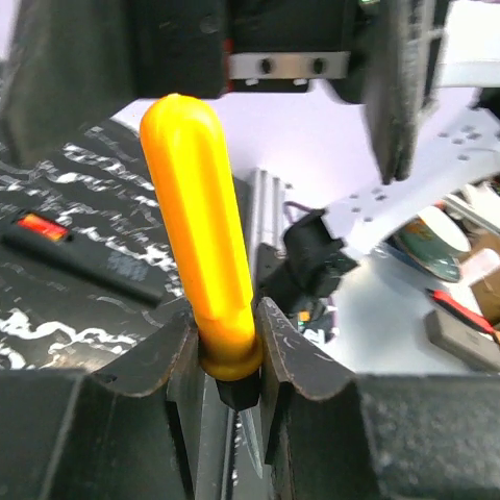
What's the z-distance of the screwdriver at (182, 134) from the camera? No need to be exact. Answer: 0.08 m.
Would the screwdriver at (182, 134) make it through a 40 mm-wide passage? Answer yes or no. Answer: Yes.
